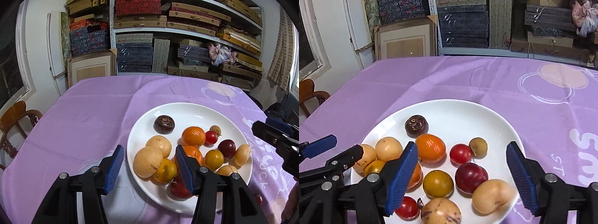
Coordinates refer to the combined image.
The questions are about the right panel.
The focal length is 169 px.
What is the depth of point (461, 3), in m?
1.110
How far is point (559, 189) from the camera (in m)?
0.054
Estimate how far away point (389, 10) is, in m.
1.326
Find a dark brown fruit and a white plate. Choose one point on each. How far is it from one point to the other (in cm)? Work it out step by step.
Dark brown fruit: at (416, 126), depth ≈ 28.3 cm
White plate: at (464, 112), depth ≈ 30.6 cm
Difference across the image ≈ 8.7 cm
Depth difference = 30.6 - 28.3 = 2.3 cm
Total distance = sqrt(difference across the image^2 + depth difference^2) = sqrt(8.7^2 + 2.3^2) = 9.0 cm
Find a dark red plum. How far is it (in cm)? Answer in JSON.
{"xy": [471, 177], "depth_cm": 18.1}
